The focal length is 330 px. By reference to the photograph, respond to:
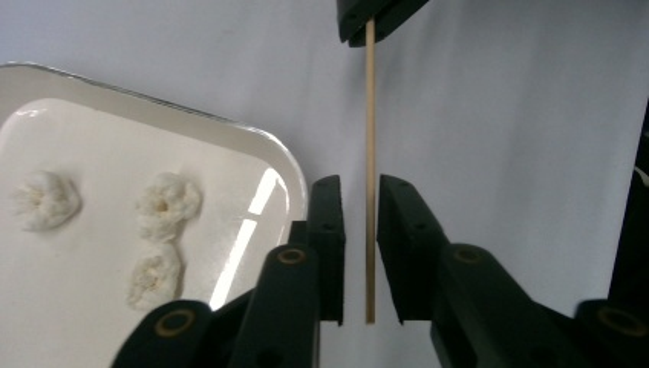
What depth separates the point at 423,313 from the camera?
0.248 ft

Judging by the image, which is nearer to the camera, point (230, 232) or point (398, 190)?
point (398, 190)

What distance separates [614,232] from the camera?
139mm

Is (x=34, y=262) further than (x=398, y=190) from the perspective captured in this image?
Yes

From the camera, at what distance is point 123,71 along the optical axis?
15.2 cm

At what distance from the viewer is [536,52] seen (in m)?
0.150

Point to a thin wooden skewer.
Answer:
(371, 154)

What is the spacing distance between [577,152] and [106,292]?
8.26 inches

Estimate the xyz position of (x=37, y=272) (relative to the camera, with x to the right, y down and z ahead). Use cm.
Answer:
(-12.1, 3.7, 13.9)

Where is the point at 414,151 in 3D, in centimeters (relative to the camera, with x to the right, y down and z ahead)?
(3.9, -1.4, 14.5)

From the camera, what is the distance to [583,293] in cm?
13.7

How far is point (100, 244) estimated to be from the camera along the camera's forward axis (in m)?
0.139

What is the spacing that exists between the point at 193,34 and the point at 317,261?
5.31 inches

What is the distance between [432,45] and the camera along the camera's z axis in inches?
5.95

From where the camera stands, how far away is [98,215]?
0.462ft

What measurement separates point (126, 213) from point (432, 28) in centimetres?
15.9

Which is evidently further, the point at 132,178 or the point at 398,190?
the point at 132,178

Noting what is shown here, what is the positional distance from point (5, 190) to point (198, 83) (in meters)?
0.094

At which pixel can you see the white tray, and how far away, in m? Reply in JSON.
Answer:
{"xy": [294, 177], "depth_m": 0.130}
